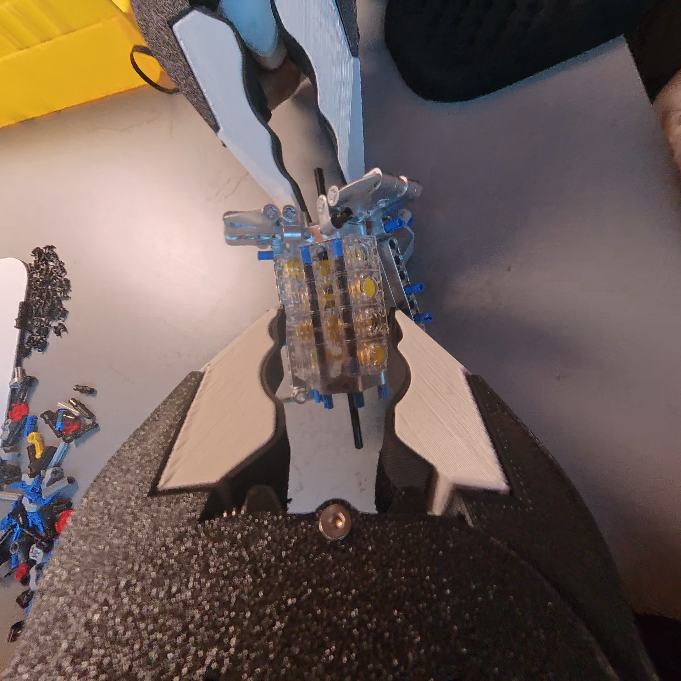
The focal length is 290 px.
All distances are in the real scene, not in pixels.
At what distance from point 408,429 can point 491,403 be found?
2.7 cm

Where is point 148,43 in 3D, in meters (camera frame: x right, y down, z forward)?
(-0.085, -0.132, 0.127)

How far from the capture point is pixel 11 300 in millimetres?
259

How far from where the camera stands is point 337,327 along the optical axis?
13.7 cm

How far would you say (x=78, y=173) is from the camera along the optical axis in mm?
278

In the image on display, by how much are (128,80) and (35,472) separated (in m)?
0.352

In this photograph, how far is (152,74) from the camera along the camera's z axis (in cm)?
27.0

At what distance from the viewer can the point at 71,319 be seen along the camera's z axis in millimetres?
246

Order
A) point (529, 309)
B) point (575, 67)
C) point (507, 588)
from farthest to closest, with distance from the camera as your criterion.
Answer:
1. point (575, 67)
2. point (529, 309)
3. point (507, 588)

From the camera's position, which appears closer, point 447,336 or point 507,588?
point 507,588

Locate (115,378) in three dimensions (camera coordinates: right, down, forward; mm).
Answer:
(-178, 30, 226)

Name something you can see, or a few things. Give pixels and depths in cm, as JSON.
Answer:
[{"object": "white plate", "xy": [9, 313], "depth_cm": 25.6}, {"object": "grey table", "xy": [534, 294], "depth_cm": 17.8}, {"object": "brick-built engine model", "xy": [333, 313], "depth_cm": 13.8}]

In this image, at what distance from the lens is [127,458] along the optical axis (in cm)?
6.7

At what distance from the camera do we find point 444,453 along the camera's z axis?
0.224 feet

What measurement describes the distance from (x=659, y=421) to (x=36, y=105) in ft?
1.880

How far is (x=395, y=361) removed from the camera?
105 millimetres

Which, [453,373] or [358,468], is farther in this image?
[358,468]

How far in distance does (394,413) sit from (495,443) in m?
0.025
